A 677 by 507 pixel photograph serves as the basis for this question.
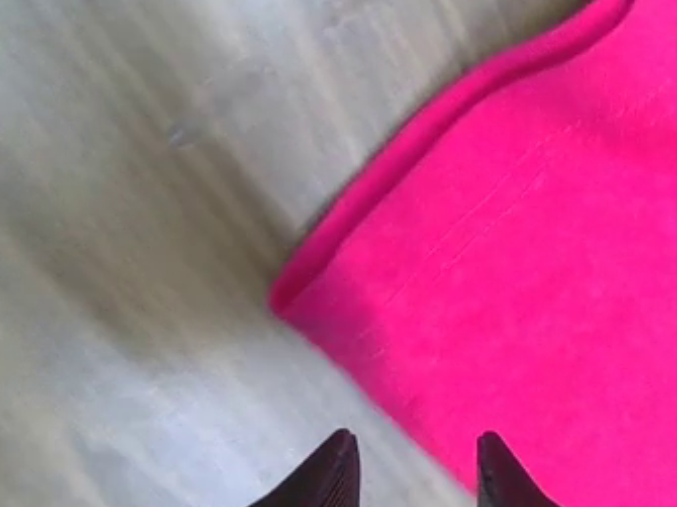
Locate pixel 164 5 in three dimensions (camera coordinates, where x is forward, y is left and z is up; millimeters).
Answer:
(154, 31, 44)

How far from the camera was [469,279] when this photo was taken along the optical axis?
0.179 metres

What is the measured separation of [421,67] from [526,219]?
0.041 metres

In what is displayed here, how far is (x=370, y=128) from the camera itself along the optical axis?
16.7 cm

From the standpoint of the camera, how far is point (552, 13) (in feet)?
0.550

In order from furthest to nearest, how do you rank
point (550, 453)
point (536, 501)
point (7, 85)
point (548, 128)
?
point (550, 453) → point (548, 128) → point (7, 85) → point (536, 501)

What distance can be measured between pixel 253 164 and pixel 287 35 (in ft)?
0.083

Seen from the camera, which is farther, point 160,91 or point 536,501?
point 160,91

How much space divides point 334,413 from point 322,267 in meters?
0.036

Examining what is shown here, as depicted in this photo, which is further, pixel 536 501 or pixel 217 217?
pixel 217 217

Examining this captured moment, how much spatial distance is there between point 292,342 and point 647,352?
0.091 meters

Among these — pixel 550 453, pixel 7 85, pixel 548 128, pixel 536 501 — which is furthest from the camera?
pixel 550 453

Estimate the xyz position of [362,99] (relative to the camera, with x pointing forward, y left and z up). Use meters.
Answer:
(0.165, -0.005, 0.031)

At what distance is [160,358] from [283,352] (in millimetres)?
26

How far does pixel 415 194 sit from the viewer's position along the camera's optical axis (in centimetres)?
17.1

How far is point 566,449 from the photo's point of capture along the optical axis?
19.8cm

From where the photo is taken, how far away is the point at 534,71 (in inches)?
6.66

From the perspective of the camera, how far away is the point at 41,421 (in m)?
0.170

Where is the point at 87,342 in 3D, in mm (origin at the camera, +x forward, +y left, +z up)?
(167, 50, -18)

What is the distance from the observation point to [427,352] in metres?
0.183

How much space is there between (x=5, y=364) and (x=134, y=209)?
0.134ft

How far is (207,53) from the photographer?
0.515ft

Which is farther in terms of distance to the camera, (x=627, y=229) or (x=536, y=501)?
(x=627, y=229)
